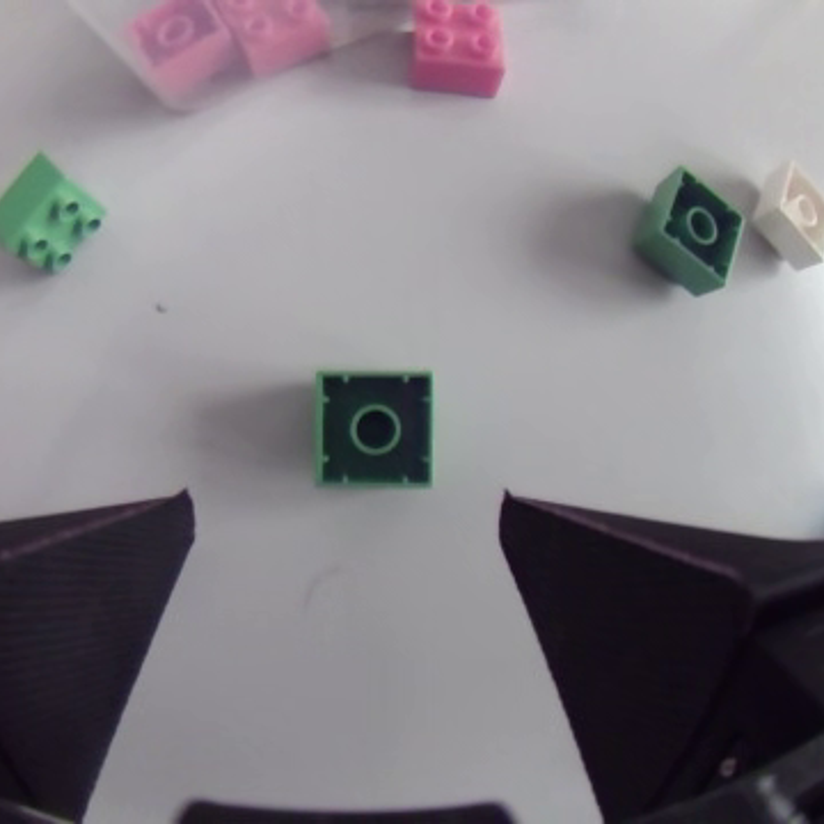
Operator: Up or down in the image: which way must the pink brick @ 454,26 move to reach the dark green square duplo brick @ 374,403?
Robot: down
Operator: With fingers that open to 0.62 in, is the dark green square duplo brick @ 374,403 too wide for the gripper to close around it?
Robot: yes
